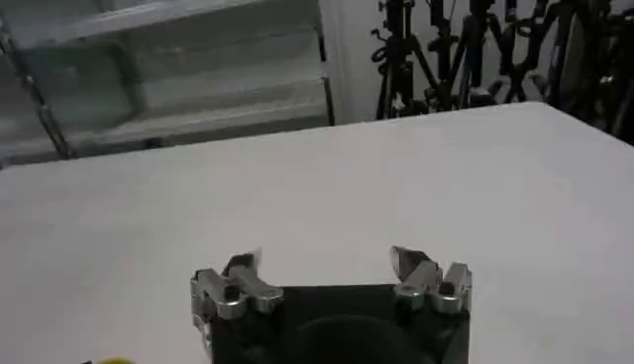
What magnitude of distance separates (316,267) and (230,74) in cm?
132.2

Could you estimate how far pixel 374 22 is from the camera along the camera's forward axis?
1382 millimetres

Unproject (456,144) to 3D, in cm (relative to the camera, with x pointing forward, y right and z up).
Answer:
(48.8, 20.2, 6.5)

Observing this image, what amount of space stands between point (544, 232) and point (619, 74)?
106.7cm

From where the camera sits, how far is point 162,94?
1.50 metres

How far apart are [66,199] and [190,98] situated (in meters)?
1.05

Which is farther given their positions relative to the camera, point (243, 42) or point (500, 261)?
point (243, 42)

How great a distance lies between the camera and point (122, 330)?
0.27m

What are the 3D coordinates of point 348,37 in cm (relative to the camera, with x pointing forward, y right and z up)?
(140.1, 11.7, 64.8)

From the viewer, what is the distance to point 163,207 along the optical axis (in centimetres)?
46.3

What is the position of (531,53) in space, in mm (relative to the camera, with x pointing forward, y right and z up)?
(1187, 770, 492)

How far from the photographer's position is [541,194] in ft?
1.14

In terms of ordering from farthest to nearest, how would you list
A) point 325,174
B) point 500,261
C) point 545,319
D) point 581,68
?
point 581,68 → point 325,174 → point 500,261 → point 545,319

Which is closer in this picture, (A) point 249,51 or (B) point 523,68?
(B) point 523,68

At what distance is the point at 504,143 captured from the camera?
46.5 cm

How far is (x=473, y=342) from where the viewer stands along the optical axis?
215mm

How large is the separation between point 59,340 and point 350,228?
27.5cm

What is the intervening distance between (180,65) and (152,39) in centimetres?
15.4

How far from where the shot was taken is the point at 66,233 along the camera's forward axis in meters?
0.44

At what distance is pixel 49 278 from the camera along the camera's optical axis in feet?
1.17

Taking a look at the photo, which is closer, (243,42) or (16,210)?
(16,210)

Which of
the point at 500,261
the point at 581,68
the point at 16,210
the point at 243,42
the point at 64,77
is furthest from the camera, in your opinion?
the point at 243,42

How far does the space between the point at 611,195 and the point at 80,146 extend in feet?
4.80
